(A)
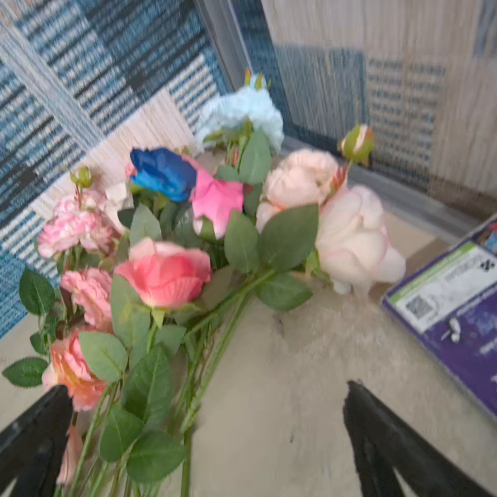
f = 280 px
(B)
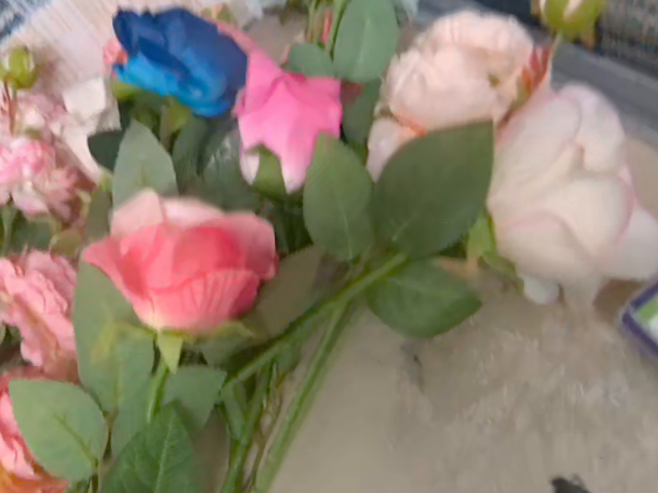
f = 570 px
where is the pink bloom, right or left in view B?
left
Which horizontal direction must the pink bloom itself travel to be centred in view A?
right
